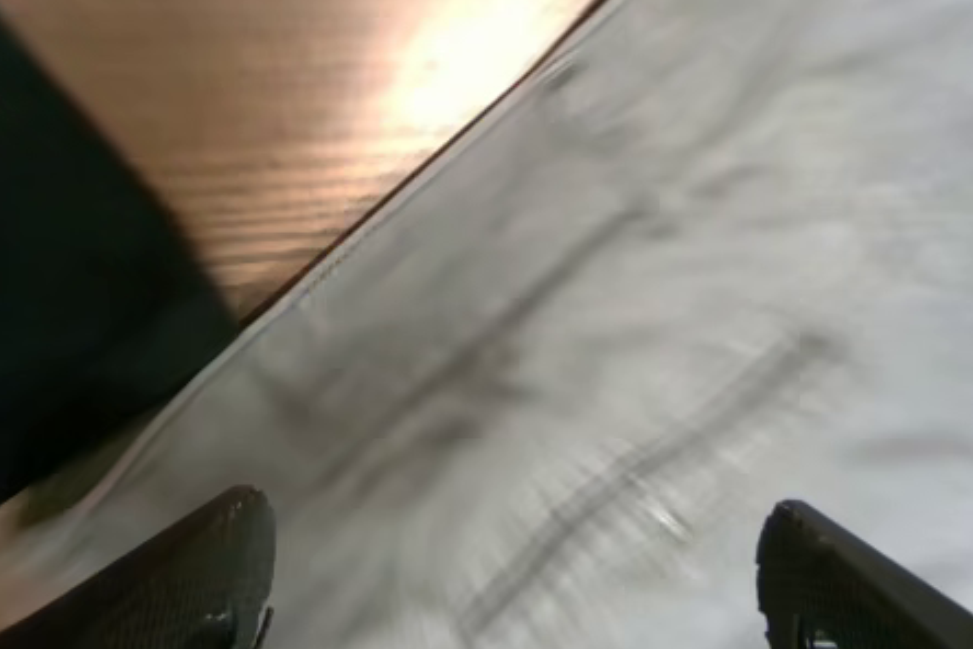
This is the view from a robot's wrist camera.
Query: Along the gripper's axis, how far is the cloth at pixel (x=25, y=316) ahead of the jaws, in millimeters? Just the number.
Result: 74
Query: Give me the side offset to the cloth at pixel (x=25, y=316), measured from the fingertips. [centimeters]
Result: 11.7 to the left
